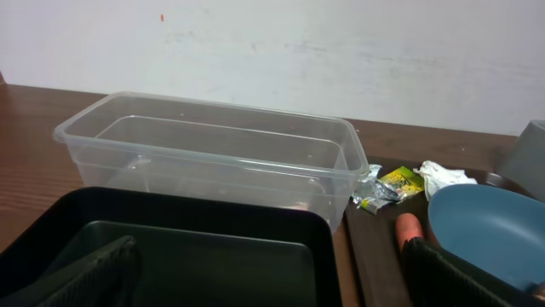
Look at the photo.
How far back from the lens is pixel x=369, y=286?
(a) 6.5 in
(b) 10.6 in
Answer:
(b)
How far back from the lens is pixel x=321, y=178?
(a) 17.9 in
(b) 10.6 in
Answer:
(b)
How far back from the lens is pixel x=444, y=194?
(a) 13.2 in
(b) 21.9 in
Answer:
(a)
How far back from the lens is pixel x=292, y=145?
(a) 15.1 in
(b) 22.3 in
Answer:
(a)
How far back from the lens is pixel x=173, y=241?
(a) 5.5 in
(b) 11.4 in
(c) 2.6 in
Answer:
(b)
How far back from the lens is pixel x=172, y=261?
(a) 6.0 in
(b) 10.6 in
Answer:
(b)
